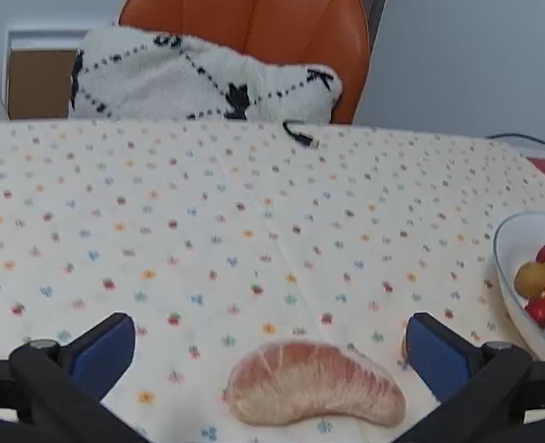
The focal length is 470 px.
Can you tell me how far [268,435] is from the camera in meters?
0.21

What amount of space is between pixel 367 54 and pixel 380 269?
0.59 meters

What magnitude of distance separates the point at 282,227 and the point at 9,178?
22.0 cm

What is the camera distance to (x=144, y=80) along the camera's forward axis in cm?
75.1

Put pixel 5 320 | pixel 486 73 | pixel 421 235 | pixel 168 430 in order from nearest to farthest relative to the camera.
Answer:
pixel 168 430 < pixel 5 320 < pixel 421 235 < pixel 486 73

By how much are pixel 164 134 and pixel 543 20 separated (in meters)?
1.08

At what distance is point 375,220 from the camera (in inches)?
14.85

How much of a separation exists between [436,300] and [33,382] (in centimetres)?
28.2

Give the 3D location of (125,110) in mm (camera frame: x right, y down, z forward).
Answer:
(-248, -186, 750)

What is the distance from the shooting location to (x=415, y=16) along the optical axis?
4.952 ft

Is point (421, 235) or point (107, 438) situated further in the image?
point (421, 235)

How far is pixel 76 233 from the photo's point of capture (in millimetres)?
297

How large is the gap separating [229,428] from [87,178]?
23.1cm

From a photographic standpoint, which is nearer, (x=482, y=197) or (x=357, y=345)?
(x=357, y=345)

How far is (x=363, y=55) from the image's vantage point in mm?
807

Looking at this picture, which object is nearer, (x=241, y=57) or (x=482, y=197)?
(x=482, y=197)

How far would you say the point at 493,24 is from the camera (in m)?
1.17

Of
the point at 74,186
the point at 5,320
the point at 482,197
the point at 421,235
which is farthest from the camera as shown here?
the point at 482,197

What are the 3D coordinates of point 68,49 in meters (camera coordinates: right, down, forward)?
(-0.670, -0.559, 1.364)

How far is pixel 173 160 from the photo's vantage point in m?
0.40

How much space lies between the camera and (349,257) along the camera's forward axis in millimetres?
330

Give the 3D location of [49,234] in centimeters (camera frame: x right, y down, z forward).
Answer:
(-14.9, 0.9, 29.0)

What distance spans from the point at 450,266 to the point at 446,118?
1.21m
